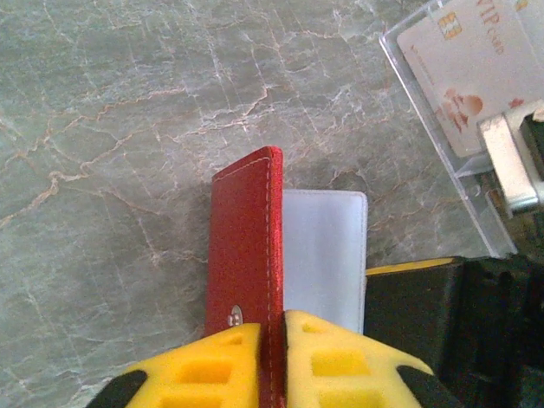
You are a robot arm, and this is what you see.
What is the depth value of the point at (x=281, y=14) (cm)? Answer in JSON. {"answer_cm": 18.0}
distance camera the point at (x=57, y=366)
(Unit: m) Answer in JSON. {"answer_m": 0.141}
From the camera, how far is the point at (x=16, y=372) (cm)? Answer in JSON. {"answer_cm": 13.5}
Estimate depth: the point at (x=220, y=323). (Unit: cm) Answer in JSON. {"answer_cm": 13.2}
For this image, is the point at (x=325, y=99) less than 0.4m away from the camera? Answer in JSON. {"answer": true}
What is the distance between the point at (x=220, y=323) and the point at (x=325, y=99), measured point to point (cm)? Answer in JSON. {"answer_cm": 12.9}
